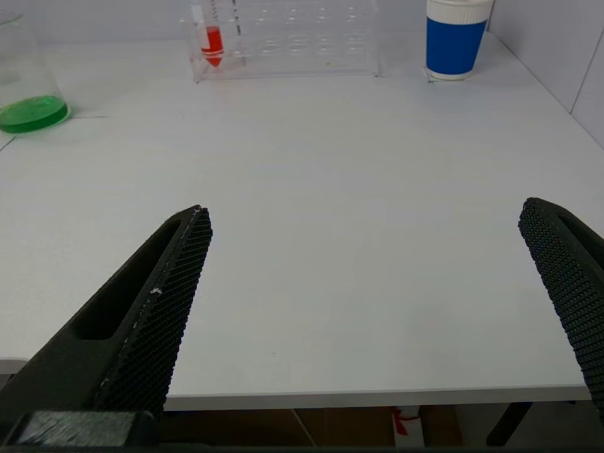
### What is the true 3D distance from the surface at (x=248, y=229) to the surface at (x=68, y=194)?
around 6.9 inches

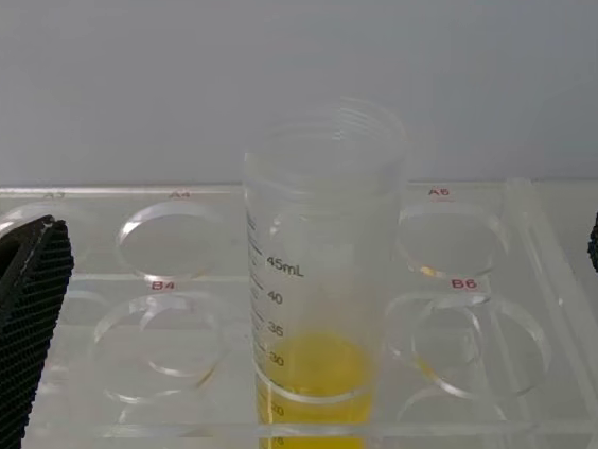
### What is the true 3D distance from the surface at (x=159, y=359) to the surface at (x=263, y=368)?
around 3.4 inches

